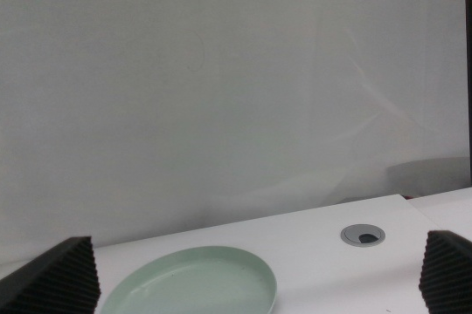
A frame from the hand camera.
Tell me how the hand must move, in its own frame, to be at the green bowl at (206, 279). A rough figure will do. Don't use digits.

five centimetres left, then twenty-two centimetres down, then twenty-nine centimetres forward

